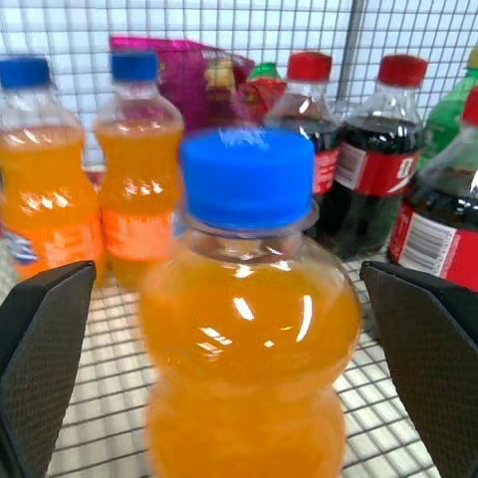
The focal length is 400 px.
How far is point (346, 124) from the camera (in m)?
0.291
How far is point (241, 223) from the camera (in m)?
0.082
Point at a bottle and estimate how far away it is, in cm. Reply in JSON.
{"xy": [381, 134], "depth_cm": 28.0}
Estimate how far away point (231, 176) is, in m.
0.076
